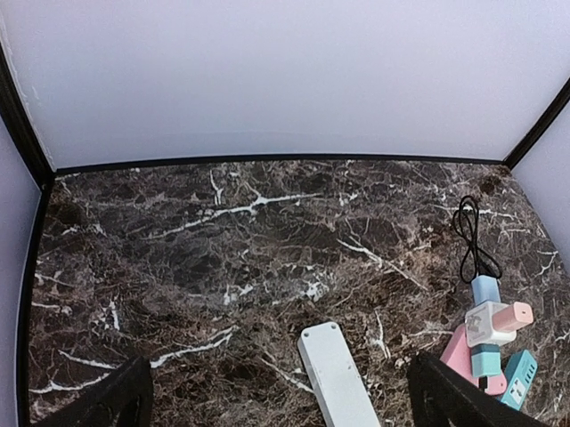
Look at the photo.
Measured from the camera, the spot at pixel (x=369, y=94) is 48.8 centimetres away.
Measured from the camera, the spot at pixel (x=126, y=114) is 41.8 centimetres away.
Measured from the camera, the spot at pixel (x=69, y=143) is 42.7 centimetres away.
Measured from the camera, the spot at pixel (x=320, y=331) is 34.4 centimetres away.
